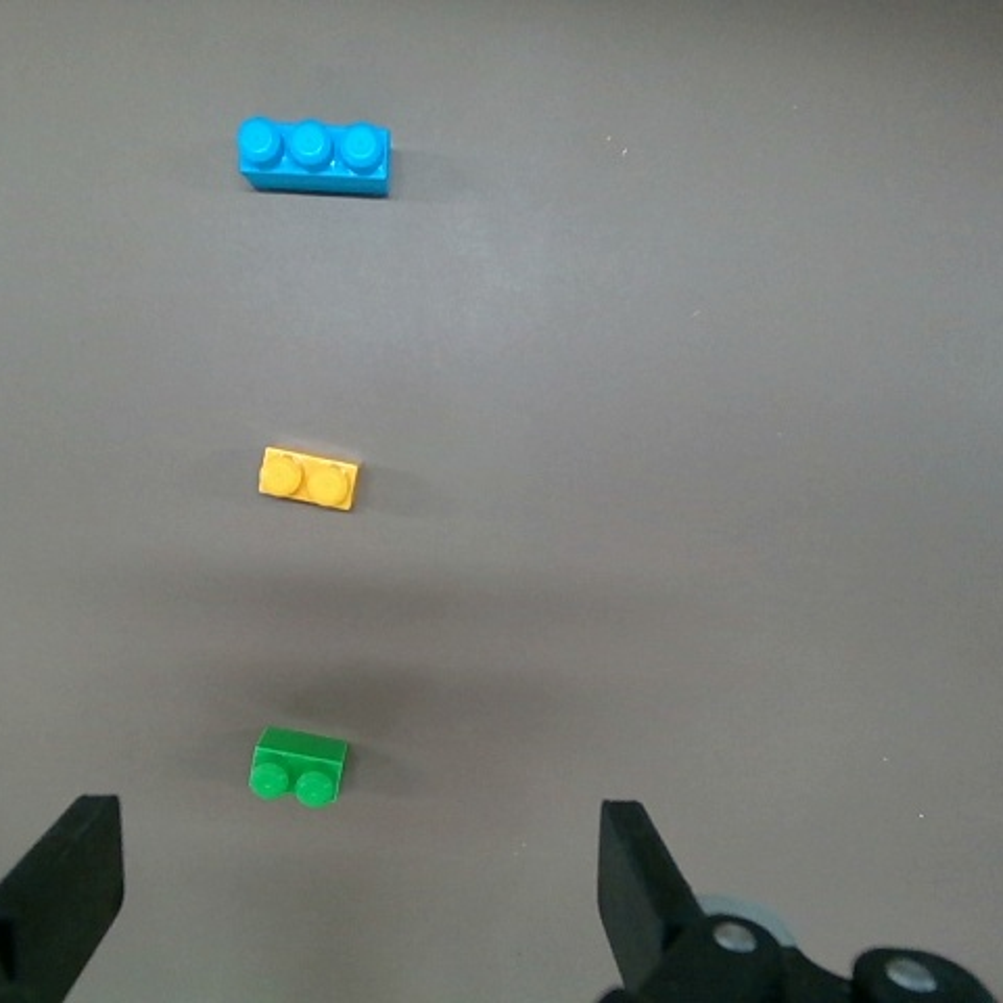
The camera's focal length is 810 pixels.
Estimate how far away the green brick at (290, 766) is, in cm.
56.8
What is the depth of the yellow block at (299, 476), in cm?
53.4
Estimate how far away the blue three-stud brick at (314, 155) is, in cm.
50.8
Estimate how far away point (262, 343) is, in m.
0.565
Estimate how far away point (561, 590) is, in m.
0.586
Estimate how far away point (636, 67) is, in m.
0.537
